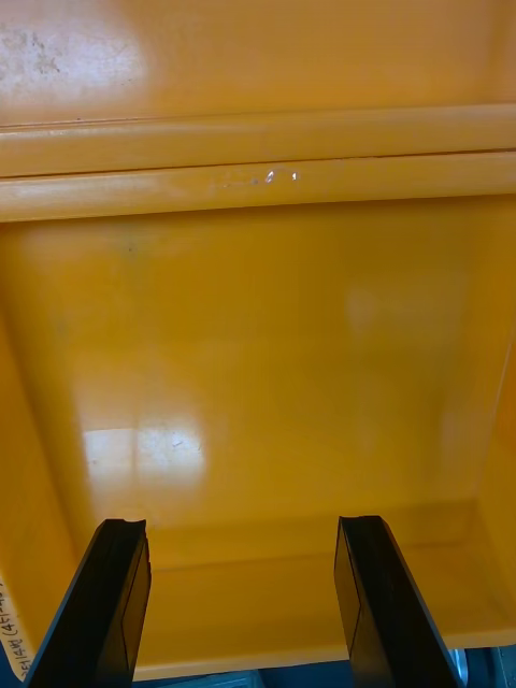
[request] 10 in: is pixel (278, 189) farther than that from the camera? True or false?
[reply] False
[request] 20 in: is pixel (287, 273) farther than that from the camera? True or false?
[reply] False
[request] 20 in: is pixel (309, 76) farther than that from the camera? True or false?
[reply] False
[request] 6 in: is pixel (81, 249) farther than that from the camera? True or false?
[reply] True
